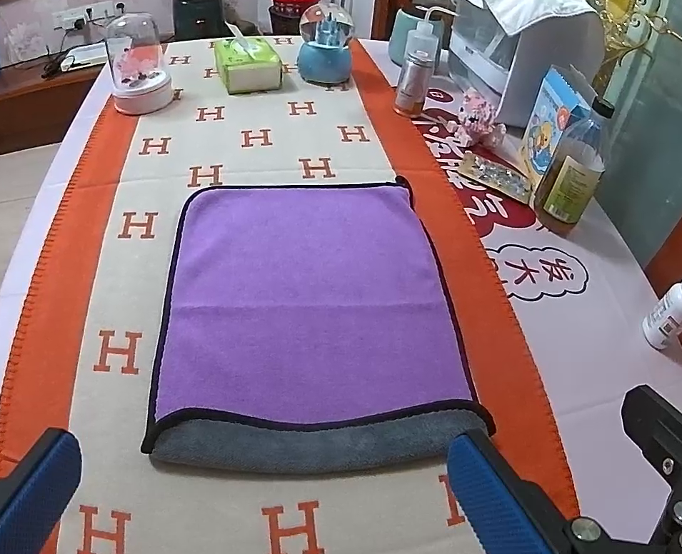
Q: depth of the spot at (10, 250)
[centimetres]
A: I'd estimate 135.0 centimetres.
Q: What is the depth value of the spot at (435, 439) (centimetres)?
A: Around 34.2 centimetres.
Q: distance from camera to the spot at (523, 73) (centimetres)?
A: 65.9 centimetres, roughly.
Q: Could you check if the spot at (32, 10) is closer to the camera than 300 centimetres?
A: yes
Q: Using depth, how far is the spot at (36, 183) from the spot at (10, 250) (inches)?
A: It comes to 16.3 inches.
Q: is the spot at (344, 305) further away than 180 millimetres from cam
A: yes
